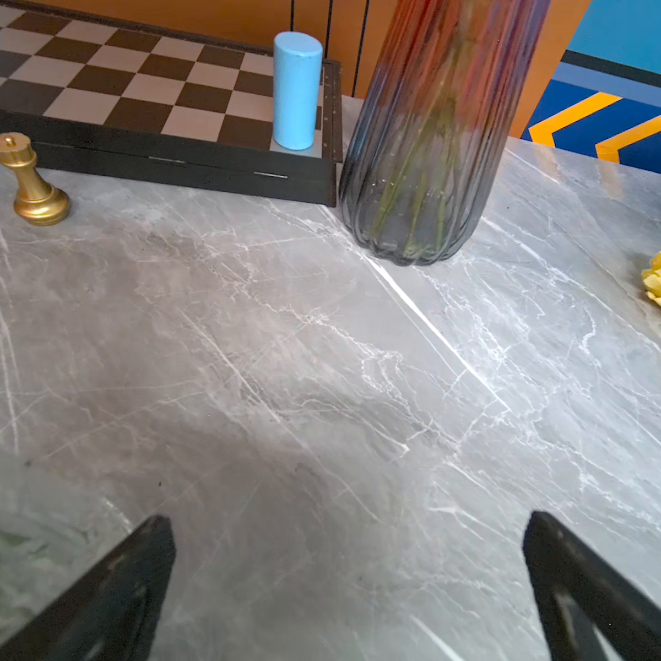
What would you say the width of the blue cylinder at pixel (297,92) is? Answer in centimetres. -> 2.8
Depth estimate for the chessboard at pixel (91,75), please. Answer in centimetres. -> 27.1
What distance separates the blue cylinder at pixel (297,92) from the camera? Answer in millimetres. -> 235
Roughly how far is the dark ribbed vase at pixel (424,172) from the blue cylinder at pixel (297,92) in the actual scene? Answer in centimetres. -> 9.6
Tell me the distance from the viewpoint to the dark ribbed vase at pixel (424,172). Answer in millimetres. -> 218
